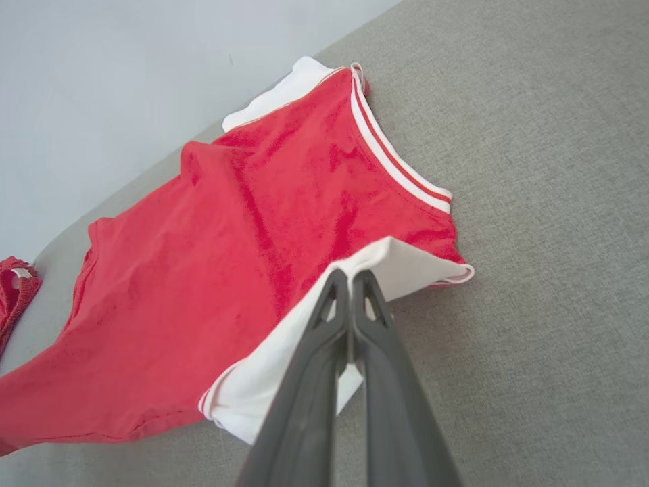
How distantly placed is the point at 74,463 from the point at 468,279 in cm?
38.6

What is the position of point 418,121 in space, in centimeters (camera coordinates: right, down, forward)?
(7.4, -9.5, 25.9)

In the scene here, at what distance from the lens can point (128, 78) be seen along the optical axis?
0.610 m

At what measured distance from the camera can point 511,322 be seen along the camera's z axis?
6.61 inches

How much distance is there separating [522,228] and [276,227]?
0.178m

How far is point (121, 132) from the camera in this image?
0.683 meters

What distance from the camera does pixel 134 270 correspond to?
13.07 inches

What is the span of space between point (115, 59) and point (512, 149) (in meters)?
0.639

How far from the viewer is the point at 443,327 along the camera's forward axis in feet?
0.607

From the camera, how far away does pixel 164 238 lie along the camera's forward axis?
336 millimetres

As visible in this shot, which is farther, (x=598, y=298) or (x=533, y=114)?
(x=533, y=114)

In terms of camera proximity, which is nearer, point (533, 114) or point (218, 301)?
point (533, 114)

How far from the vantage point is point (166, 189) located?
1.287ft

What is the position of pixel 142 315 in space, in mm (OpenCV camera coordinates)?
(-162, 65, 311)

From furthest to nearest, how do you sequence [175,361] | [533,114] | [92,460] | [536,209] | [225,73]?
[225,73]
[92,460]
[175,361]
[533,114]
[536,209]

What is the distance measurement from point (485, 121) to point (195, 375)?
277 millimetres

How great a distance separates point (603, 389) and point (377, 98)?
270 mm

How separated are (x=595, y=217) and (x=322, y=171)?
19.0 cm

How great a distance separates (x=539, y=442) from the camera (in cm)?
14.3

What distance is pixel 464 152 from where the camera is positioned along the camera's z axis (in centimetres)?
22.5

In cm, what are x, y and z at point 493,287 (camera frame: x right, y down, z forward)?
(9.7, 2.5, 17.9)

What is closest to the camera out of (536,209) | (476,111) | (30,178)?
(536,209)

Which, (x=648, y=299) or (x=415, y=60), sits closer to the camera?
(x=648, y=299)
